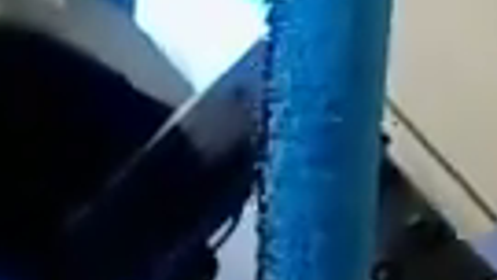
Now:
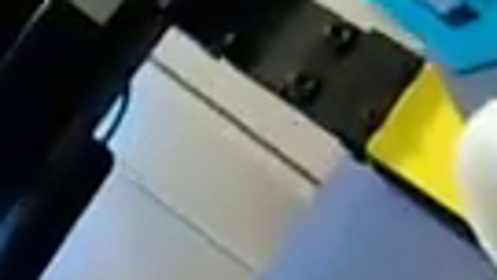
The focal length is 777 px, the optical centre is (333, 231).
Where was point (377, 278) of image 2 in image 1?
out of view
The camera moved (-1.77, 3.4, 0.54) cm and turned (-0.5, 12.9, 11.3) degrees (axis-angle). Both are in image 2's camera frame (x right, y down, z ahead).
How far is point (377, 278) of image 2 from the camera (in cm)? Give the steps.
Match in image 1: out of view, so can't triangulate
Estimated depth ≈ 50.2 cm
